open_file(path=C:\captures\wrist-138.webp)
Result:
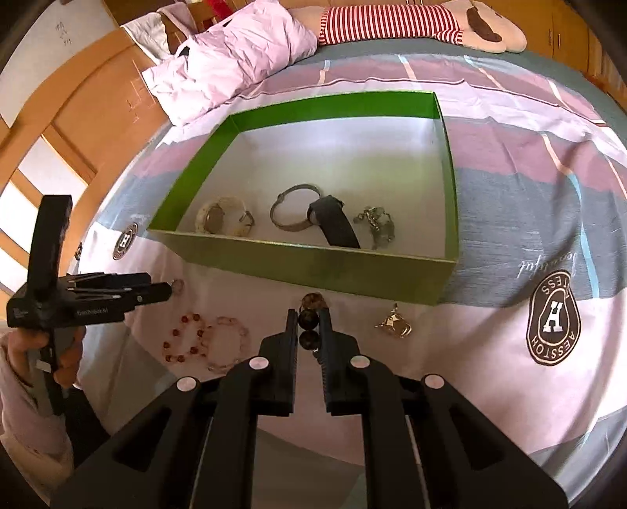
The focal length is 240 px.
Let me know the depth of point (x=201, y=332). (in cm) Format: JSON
{"answer_cm": 21.3}
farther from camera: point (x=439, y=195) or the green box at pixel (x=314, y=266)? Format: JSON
{"answer": "point (x=439, y=195)"}
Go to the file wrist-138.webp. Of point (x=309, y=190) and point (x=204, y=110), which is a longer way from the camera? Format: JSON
{"answer": "point (x=204, y=110)"}
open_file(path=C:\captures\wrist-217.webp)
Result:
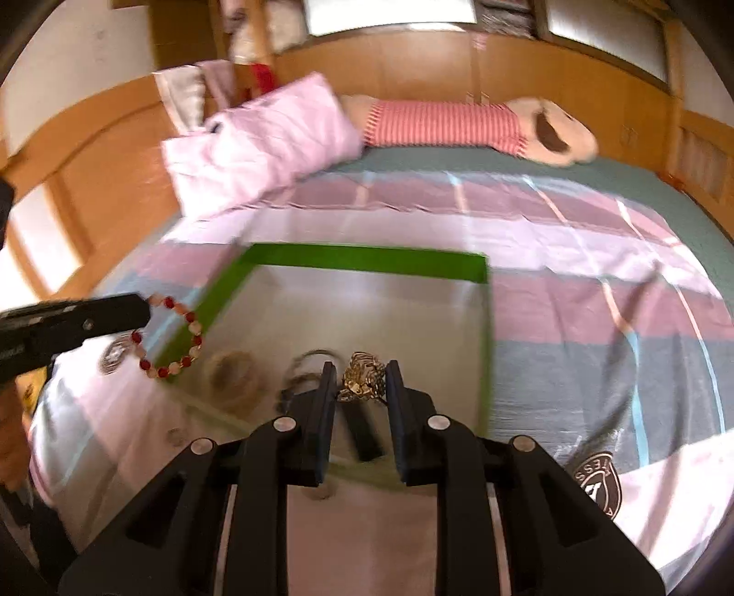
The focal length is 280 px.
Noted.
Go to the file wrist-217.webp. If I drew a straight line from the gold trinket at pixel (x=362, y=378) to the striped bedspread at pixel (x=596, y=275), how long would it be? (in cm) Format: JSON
{"answer_cm": 38.1}
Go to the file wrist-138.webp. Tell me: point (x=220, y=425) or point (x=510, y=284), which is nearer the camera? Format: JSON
{"answer": "point (x=220, y=425)"}
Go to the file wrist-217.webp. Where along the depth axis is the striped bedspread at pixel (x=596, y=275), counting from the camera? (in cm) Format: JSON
{"answer_cm": 29.6}
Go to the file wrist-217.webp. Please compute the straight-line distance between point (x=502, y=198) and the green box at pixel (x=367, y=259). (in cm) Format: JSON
{"answer_cm": 36.4}
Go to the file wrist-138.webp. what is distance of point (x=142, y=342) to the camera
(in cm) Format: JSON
{"answer_cm": 22.9}
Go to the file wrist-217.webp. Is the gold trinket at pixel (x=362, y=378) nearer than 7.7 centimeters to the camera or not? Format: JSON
{"answer": false}
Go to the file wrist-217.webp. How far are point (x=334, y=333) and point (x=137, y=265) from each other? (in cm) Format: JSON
{"answer_cm": 55.2}
